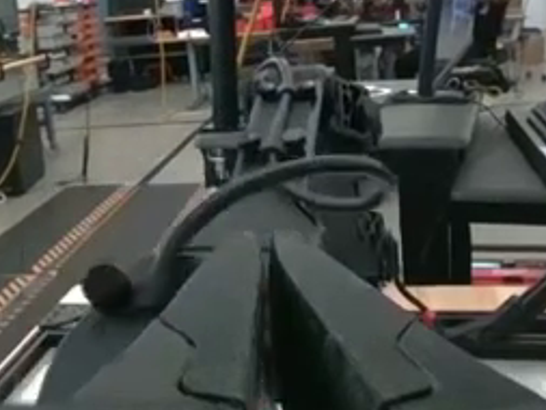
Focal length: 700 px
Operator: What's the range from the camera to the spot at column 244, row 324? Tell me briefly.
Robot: I'd say 7.5 cm.
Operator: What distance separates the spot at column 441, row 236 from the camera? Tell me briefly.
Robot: Approximately 125.2 cm.
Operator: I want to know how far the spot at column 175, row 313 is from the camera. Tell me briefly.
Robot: It's 7.6 cm away.
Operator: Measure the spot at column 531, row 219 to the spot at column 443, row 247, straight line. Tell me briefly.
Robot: Just about 15.7 cm.
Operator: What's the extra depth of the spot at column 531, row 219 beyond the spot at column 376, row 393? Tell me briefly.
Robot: 111.1 cm farther.
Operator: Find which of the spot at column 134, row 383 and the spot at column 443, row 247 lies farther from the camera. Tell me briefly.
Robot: The spot at column 443, row 247, I'd say.
